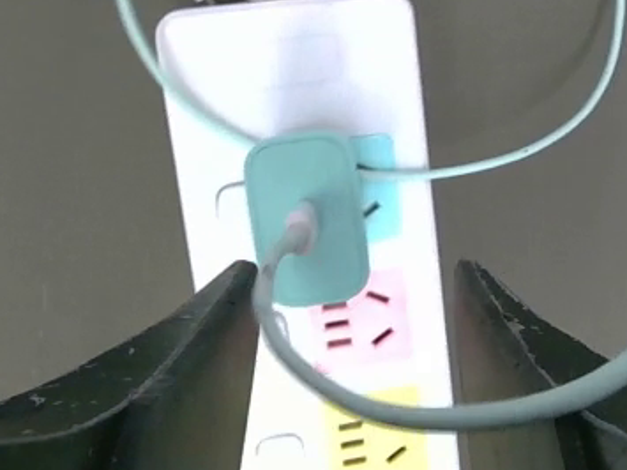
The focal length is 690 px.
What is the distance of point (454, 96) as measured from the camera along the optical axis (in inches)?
9.63

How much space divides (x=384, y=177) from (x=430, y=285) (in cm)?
4.0

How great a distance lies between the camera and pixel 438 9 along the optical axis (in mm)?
238

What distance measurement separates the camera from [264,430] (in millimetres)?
233

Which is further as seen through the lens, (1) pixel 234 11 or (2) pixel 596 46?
(2) pixel 596 46

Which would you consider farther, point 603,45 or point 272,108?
point 603,45

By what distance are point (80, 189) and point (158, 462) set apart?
0.18m

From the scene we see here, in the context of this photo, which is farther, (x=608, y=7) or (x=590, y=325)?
(x=590, y=325)

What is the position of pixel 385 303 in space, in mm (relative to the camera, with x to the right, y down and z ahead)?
(24, 22, 227)

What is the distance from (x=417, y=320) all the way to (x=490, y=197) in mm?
58

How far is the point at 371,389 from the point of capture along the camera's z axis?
0.23 metres

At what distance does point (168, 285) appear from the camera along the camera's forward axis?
249 millimetres

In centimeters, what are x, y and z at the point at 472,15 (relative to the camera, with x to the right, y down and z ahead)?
(5.7, -7.9, 23.9)

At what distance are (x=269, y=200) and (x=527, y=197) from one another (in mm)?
110

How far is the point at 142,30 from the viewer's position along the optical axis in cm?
22.8

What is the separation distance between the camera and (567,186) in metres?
0.26

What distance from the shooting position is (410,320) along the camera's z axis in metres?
0.23

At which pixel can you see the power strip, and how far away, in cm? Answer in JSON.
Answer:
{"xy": [290, 60], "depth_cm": 21.0}
